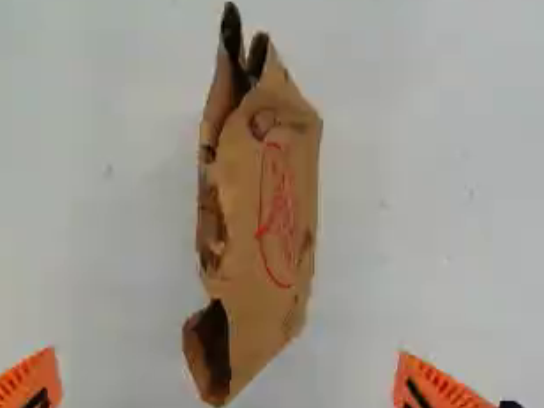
Question: What's the depth of pixel (419, 253) in this frame? No need to be exact.
Answer: around 76 cm

Question: What's the distance from my viewpoint to pixel (442, 332)? No need to be exact.
Answer: around 76 cm

Question: At what distance from the camera does pixel (264, 387) appear? No need to be exact.
Answer: around 73 cm

